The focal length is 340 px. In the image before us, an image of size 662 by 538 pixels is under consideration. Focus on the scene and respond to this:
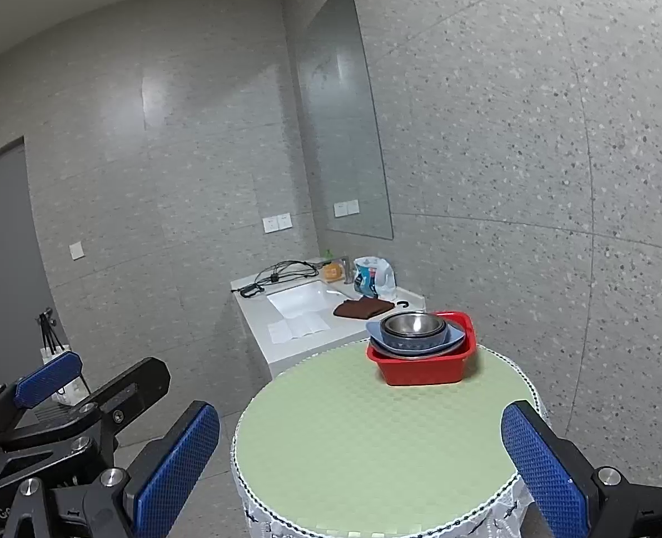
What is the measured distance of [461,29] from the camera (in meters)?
0.73

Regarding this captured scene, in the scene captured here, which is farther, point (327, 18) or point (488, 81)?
point (327, 18)

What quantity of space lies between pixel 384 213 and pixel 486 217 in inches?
21.83

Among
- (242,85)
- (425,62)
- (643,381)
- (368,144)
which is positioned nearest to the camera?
(643,381)

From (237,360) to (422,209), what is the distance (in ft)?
5.21

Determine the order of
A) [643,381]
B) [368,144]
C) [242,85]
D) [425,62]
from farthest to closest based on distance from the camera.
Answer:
[242,85] > [368,144] > [425,62] > [643,381]

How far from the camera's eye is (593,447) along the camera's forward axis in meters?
0.58

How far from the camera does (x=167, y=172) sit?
5.950 feet

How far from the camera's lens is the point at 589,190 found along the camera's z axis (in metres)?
0.55

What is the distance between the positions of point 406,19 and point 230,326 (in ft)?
6.22

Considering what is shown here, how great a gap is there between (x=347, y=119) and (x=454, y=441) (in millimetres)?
1389

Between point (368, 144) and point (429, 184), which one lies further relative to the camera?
point (368, 144)

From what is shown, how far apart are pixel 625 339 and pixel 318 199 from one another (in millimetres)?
1775

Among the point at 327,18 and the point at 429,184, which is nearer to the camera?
the point at 429,184

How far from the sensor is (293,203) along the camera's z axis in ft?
7.05

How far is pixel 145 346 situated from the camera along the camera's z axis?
74.08 inches

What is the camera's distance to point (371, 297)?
1.38 metres

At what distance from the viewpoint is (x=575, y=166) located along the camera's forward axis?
56.7 centimetres

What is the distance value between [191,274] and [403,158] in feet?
4.63

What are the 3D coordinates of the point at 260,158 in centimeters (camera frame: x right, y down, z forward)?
(-43.7, -68.5, 202.3)

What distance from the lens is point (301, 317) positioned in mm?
1360

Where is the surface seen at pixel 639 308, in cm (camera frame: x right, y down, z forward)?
(60.0, 5.7, 46.7)

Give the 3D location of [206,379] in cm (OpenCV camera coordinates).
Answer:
(-83.0, 70.3, 206.4)
